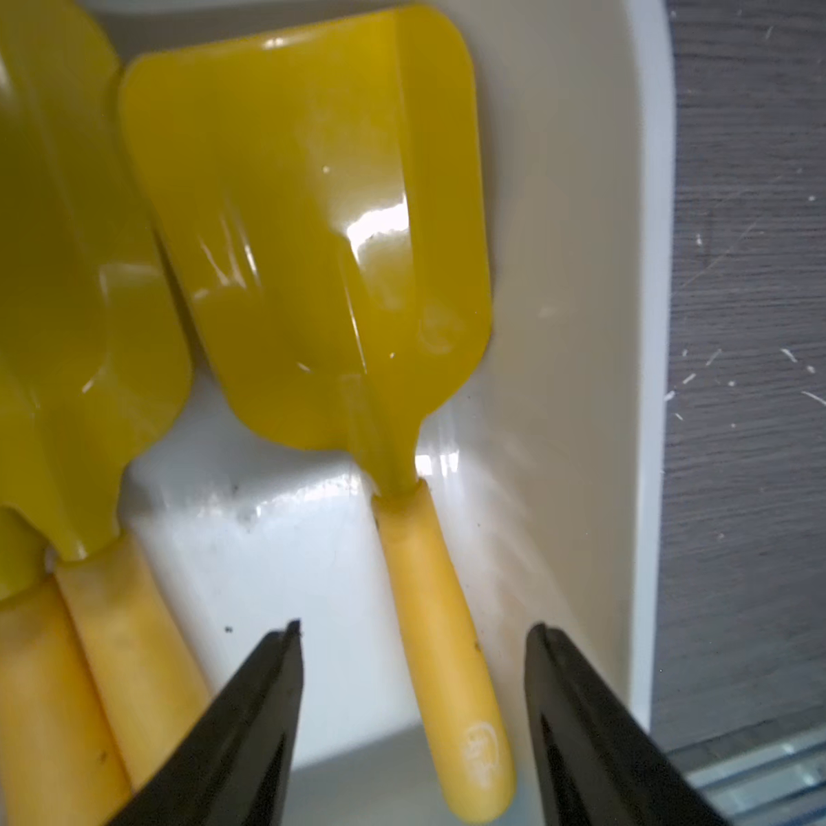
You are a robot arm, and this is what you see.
The gripper's remaining advance to be level with the shovel at (303, 144) is 0.039 metres.
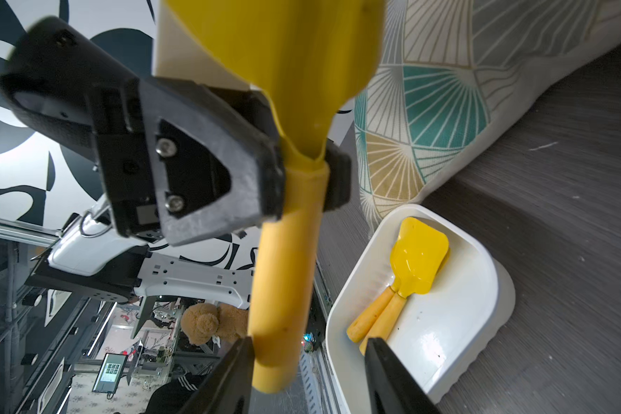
The gripper's remaining advance to be level with the yellow shovel at (418, 254) is 0.190 metres.
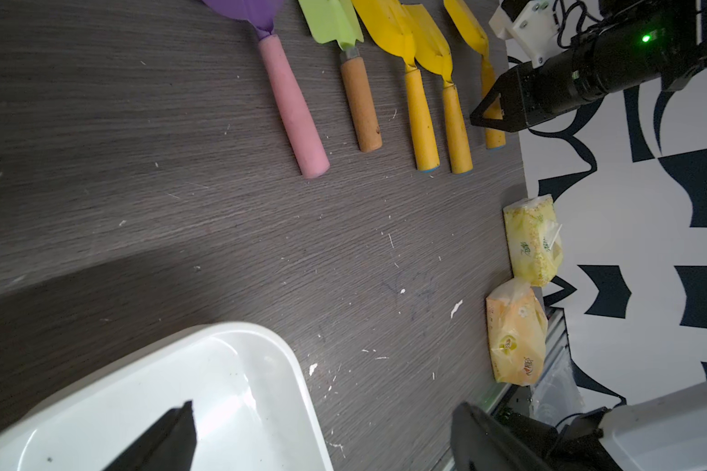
The gripper's remaining advance to be level with the shovel at (432, 48) is 0.368 metres.
